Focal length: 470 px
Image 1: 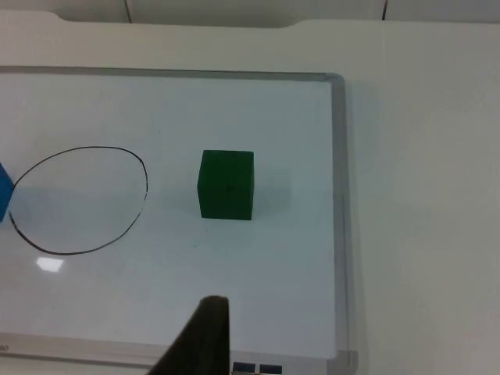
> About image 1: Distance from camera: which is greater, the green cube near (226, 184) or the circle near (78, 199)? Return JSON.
{"estimate": "circle"}
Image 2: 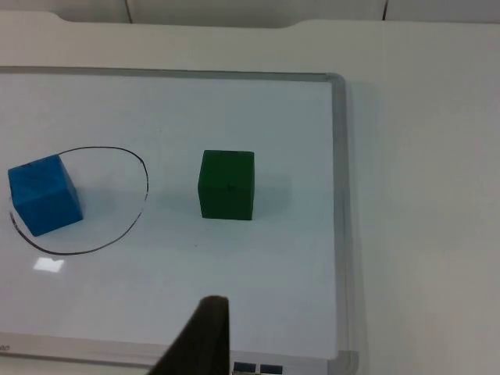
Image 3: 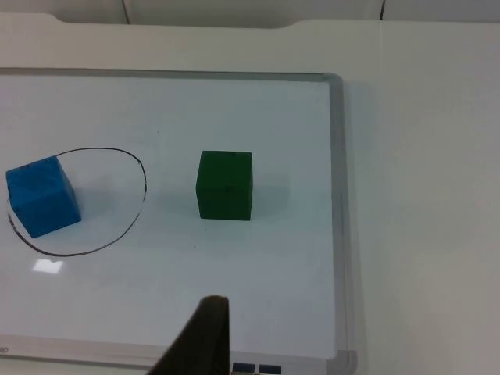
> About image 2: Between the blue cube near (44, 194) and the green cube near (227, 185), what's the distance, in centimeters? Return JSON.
{"estimate_cm": 16.4}
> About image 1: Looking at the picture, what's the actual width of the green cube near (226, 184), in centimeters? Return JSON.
{"estimate_cm": 5.0}
